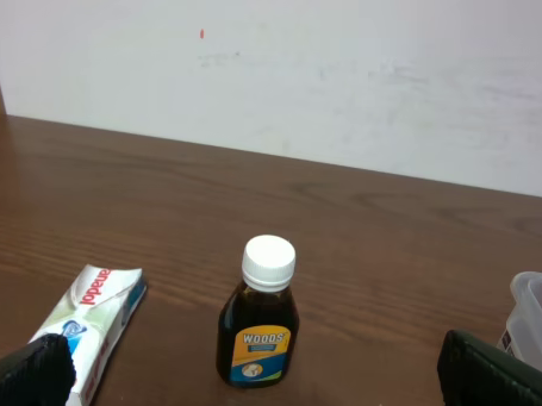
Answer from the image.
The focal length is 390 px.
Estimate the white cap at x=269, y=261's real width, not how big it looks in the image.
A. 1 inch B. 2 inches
A

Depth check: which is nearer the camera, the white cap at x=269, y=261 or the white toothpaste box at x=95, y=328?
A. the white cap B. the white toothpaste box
A

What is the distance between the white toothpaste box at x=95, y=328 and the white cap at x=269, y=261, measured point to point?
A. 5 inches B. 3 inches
A

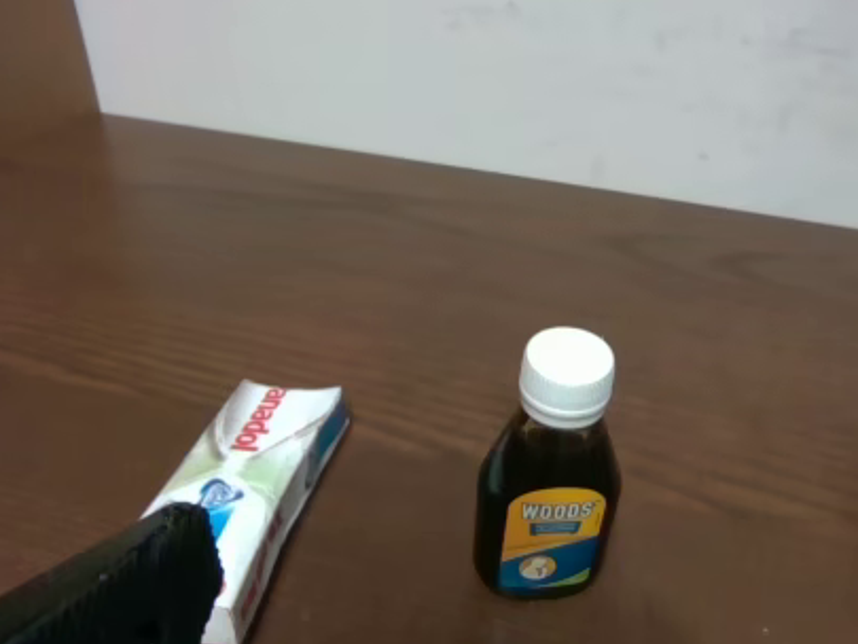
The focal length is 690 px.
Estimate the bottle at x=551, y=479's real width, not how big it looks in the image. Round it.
2 inches

